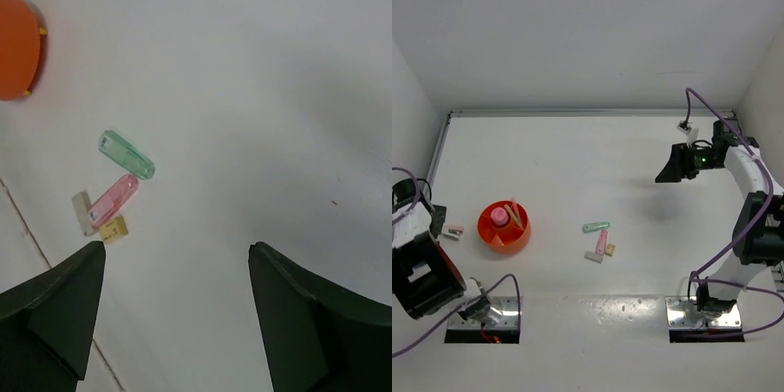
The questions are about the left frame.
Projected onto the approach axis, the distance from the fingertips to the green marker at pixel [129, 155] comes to 20.0 centimeters.
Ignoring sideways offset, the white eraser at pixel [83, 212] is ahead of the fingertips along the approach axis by 18.5 centimeters.
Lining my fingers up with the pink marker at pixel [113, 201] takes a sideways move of 7.4 centimeters left.
